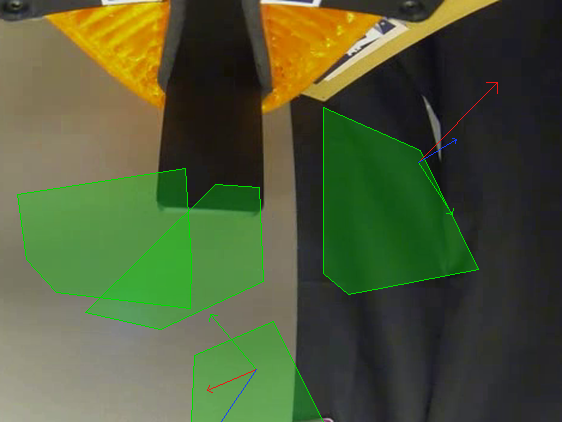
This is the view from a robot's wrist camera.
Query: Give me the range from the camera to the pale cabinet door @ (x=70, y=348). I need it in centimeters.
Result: ~10.9 cm
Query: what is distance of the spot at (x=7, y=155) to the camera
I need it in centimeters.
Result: ~12.2 cm
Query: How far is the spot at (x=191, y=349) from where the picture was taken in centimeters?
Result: ~12.4 cm
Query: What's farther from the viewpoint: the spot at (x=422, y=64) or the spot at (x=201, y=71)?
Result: the spot at (x=422, y=64)
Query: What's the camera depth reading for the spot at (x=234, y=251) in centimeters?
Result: ~13.8 cm
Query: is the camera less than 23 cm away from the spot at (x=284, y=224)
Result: yes
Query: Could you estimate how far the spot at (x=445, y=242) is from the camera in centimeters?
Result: ~101.7 cm
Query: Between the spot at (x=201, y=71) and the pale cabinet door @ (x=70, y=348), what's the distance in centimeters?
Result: ~11.5 cm
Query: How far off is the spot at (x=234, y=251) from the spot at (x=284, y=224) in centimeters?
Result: ~2.3 cm
